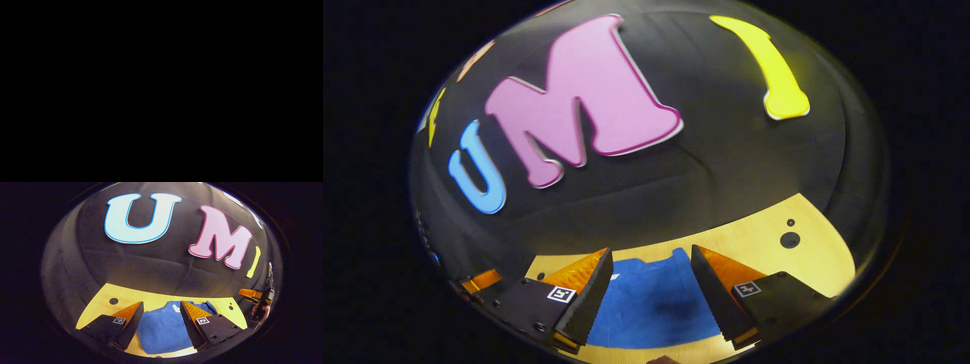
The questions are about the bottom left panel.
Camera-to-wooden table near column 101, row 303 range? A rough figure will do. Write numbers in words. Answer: thirty-four centimetres
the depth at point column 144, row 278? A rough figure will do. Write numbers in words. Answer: forty-three centimetres
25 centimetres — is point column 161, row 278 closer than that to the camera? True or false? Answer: false
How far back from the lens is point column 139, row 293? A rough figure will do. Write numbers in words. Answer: forty-eight centimetres
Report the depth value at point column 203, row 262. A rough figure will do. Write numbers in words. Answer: thirty-five centimetres
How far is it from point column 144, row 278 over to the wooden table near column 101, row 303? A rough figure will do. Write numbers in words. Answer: thirty-two centimetres
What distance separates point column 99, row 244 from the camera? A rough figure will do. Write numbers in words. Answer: thirty centimetres
